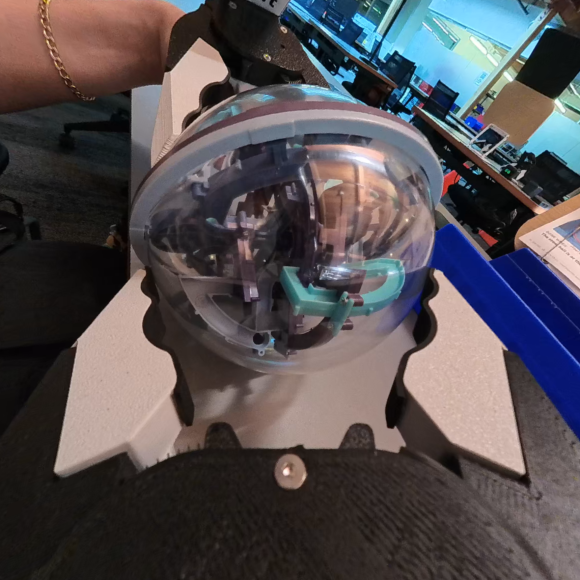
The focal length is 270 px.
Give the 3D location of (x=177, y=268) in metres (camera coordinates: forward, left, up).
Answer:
(0.115, 0.048, 0.009)

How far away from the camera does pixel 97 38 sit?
0.647 feet

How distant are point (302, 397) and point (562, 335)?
398 mm

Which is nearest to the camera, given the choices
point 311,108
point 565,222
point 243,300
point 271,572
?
point 271,572

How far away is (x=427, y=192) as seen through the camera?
11.9cm

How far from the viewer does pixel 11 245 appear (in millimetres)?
227

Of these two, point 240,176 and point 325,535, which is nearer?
point 325,535

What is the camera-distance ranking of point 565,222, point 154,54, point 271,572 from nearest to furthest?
point 271,572 → point 154,54 → point 565,222

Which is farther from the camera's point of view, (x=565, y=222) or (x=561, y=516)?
(x=565, y=222)

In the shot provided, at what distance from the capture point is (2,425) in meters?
0.18

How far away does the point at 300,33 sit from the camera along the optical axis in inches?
142.40

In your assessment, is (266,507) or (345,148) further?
(345,148)

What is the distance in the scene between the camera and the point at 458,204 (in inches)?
89.20

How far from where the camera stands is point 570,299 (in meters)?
0.37

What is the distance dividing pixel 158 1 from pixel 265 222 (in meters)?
0.24

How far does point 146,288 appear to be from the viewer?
0.351 ft

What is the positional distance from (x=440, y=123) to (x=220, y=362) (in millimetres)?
2398

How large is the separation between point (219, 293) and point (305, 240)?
44 millimetres

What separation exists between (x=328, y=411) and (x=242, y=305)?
5.21 inches

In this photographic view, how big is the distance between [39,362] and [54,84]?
215 mm

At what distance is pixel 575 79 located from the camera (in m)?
4.85

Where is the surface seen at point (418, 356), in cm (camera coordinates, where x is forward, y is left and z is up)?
(7.8, -3.6, -1.9)

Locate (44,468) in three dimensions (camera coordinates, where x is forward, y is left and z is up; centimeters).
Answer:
(5.4, 4.8, -3.5)
